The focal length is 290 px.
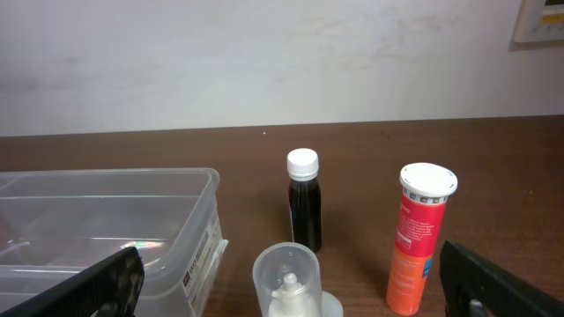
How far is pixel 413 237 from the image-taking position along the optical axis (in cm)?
20.1

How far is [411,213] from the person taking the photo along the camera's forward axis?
0.194 metres

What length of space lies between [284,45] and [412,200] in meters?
0.434

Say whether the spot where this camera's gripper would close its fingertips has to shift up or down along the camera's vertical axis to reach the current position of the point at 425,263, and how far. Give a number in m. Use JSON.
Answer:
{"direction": "down", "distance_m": 0.044}

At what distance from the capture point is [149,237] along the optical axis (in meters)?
0.347

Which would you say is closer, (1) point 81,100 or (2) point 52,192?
(2) point 52,192

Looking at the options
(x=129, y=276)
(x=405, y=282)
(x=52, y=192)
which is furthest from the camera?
(x=52, y=192)

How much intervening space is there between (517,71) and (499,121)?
92mm

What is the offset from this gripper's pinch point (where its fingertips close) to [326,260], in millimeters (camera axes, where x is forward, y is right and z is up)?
(206, 50, -73)

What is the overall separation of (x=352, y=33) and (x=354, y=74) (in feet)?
0.246

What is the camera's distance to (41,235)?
0.373 metres

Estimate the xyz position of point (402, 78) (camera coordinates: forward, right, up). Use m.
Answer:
(0.542, 0.234, 0.150)

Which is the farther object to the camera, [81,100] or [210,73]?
[81,100]

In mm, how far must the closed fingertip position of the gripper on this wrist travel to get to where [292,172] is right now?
181

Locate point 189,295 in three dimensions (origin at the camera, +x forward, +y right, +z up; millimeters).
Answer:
(230, -73, -112)

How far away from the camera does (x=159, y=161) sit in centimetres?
52.9

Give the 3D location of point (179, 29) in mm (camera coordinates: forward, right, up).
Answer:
(552, -194, 249)

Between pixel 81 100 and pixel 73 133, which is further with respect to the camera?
pixel 73 133

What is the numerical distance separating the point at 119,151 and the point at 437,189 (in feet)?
1.942

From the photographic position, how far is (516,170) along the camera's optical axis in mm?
406

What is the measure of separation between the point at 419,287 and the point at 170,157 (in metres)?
0.461

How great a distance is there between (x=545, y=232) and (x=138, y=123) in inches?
28.91

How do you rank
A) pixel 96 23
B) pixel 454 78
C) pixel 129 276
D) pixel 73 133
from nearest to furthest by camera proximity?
pixel 129 276 → pixel 454 78 → pixel 96 23 → pixel 73 133

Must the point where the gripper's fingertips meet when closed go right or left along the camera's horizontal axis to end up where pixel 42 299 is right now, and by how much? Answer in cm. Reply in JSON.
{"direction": "left", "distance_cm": 4.9}

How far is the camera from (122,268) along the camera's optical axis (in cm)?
7.6

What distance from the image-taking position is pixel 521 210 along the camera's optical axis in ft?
1.107

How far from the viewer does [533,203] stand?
34.4 cm
